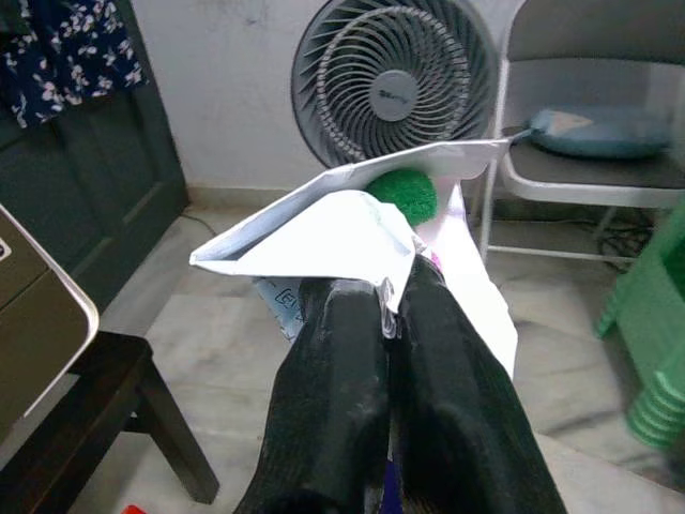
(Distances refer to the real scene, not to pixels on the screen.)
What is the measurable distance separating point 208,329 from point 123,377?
605 mm

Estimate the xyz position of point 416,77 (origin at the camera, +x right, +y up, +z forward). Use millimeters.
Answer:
(93, 218, 535)

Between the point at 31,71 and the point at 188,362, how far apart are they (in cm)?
69.6

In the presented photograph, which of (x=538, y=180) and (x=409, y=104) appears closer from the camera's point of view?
(x=409, y=104)

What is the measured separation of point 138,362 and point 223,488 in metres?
0.417

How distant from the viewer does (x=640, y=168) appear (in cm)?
90.0

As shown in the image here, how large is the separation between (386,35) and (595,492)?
849mm

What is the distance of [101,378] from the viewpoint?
1.702ft

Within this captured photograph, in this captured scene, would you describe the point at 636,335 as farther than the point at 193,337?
No

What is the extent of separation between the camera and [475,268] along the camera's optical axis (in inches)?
5.61

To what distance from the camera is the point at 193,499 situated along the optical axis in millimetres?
812

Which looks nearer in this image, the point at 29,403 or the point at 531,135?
the point at 29,403

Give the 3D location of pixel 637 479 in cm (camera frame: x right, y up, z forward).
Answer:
(54.8, -41.4, 80.7)

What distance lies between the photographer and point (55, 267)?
1.406 ft

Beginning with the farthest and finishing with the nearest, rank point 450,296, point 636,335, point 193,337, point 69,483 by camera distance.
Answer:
1. point 193,337
2. point 636,335
3. point 69,483
4. point 450,296

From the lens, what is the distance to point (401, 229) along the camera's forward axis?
93mm

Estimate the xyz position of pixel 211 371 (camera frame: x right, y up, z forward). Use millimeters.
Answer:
(-304, -272, 1019)

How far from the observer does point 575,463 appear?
82.8 cm

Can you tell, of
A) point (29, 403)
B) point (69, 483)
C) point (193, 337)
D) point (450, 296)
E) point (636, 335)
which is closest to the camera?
point (450, 296)

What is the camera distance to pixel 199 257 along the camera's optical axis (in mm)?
96

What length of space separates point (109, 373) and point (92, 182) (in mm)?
771

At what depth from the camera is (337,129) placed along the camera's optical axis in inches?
22.58

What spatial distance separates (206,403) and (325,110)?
0.703 metres
